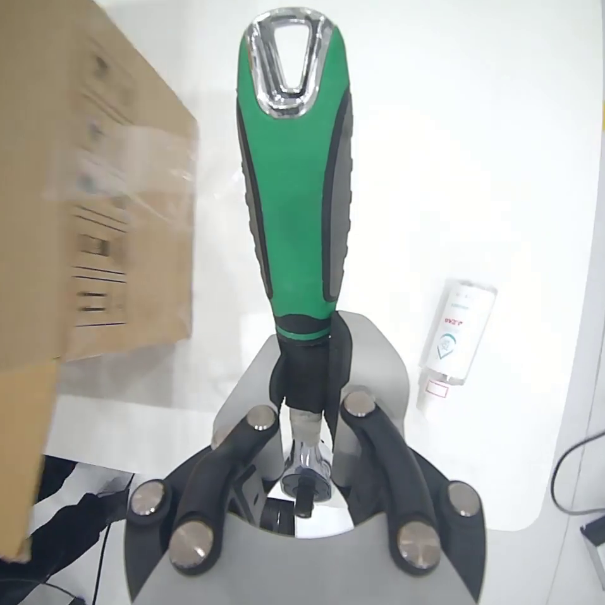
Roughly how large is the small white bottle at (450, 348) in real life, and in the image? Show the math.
Physical size ≈ 13.5 cm
Edge pixels: (426, 416), (474, 283)
Size in pixels = √((474 − 426)² + (416 − 283)²) = 141 px
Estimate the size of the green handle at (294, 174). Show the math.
Physical size ≈ 8.4 cm
Edge pixels: (294, 8), (294, 339)
Size in pixels = 339 − 8 = 331 px
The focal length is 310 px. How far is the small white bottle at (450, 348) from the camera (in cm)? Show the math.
Distance = focal length × physical size / size in pixels = 310 × 13.5 / 141 = 29.7 cm
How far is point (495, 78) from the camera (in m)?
0.296
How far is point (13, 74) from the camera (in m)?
0.135
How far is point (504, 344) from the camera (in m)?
0.313
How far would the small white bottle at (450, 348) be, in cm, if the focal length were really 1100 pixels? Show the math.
Distance = focal length × physical size / size in pixels = 1100 × 13.5 / 141 = 105.3 cm
